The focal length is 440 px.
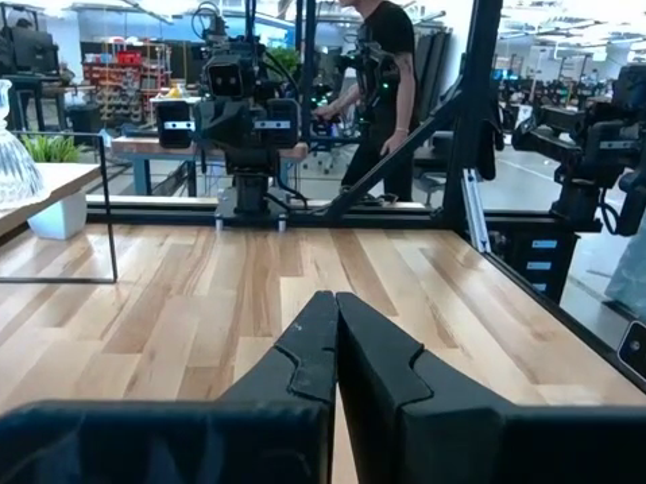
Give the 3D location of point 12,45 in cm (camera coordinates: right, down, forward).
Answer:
(-251.8, -159.9, 337.9)

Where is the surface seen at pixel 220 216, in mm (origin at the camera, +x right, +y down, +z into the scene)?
(-175, -43, 735)

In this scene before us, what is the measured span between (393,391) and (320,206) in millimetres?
755

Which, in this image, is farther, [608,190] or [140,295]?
[608,190]

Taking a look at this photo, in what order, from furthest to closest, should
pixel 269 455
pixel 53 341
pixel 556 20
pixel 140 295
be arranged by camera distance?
pixel 556 20 > pixel 140 295 > pixel 53 341 > pixel 269 455

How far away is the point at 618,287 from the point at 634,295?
0.135 metres

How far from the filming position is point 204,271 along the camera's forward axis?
579 millimetres

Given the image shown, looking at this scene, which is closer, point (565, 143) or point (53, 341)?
point (53, 341)

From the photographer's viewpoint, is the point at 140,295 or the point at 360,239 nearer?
the point at 140,295

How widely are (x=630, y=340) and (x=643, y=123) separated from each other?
19.45 inches

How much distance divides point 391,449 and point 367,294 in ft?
1.581

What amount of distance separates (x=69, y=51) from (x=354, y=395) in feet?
14.258

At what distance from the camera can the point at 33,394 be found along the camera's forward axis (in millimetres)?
336

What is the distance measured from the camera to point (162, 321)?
0.455m

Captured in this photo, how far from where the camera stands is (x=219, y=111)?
0.552 meters

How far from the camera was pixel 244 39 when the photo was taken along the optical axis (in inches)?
24.25

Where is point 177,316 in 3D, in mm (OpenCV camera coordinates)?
(-159, 81, 466)

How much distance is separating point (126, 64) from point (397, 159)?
3.551m

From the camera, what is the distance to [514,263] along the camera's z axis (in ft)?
2.739

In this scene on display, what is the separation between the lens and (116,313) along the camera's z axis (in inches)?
18.24

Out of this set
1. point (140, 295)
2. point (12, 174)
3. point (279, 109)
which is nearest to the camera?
point (12, 174)

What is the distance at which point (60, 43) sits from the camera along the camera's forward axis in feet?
11.484

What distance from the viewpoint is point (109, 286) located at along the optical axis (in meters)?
0.520
